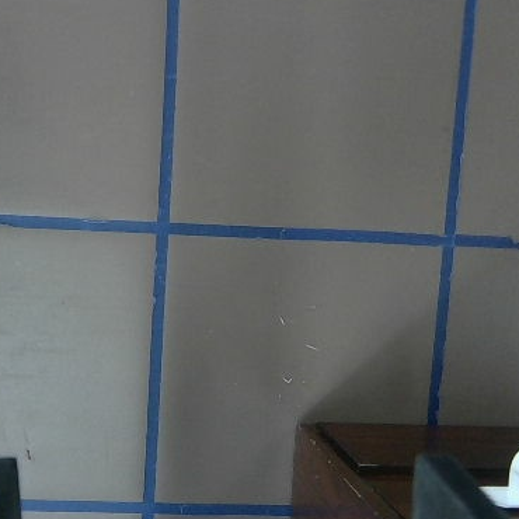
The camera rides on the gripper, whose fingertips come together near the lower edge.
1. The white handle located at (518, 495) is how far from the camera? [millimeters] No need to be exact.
412
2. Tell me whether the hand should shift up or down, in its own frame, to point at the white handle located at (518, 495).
down
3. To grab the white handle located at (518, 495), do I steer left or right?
right
